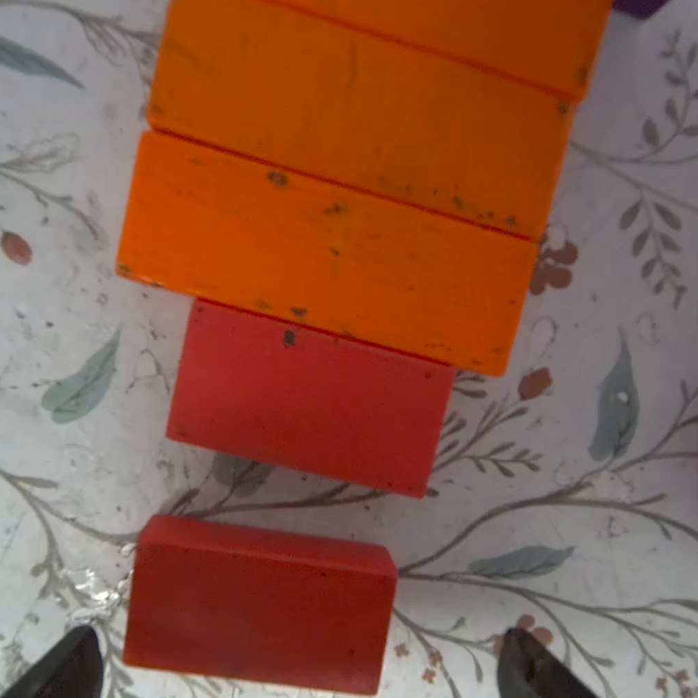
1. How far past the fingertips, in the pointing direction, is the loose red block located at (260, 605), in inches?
0.5 inches
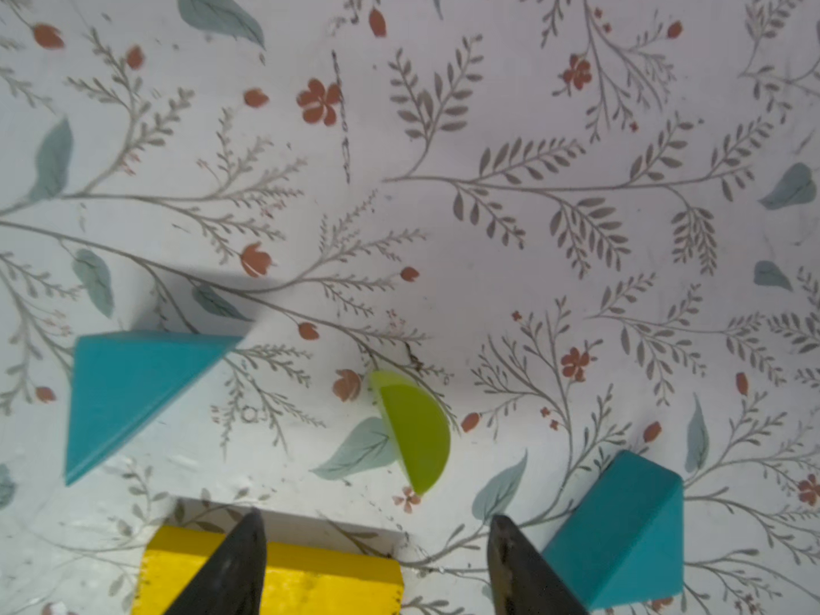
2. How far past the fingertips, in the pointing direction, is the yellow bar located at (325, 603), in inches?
0.6 inches
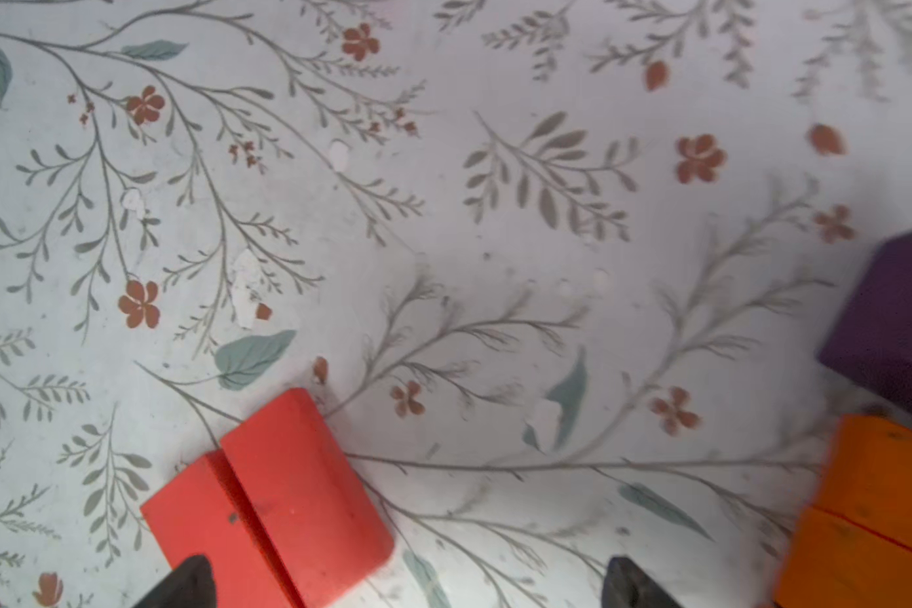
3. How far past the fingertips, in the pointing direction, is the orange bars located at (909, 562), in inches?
0.8 inches
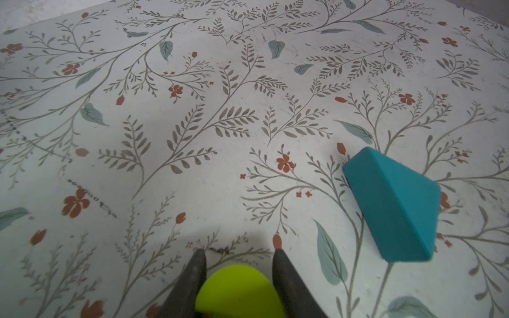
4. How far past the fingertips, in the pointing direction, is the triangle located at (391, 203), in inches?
0.4 inches
